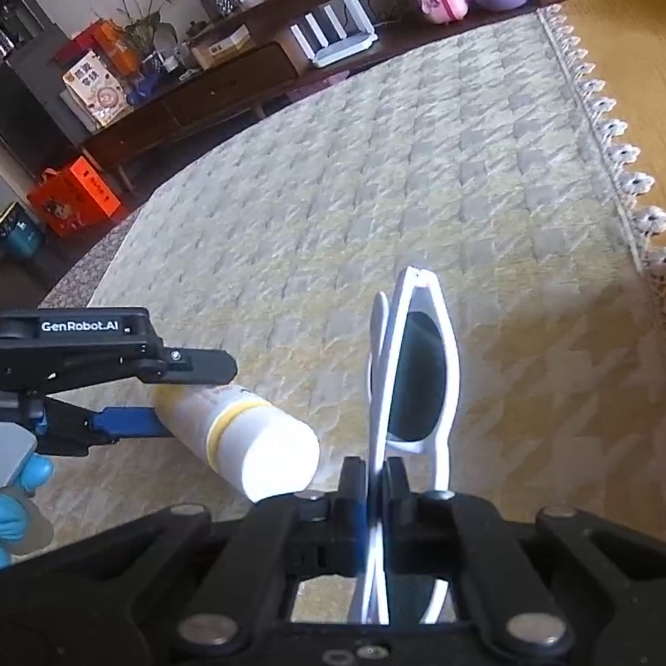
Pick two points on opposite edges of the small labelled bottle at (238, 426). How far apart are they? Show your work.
True size ≈ 4.2 cm
Edges: (209, 465), (261, 397)
Size in the image = √((261 - 209)² + (465 - 397)²) = 86 px
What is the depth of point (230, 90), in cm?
186.0
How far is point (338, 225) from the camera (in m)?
0.413
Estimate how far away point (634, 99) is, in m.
0.355
